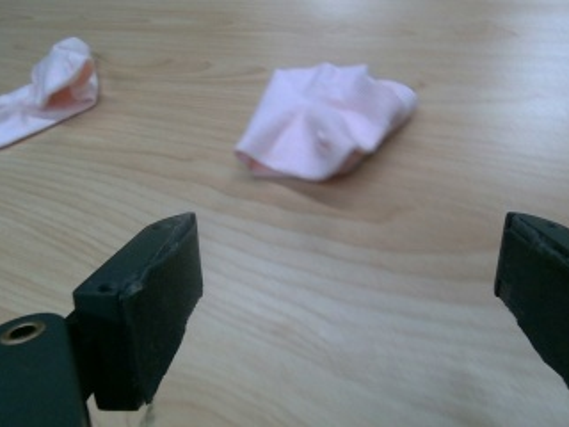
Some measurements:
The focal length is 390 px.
The fabric near (329,111) measures 8 centimetres across.
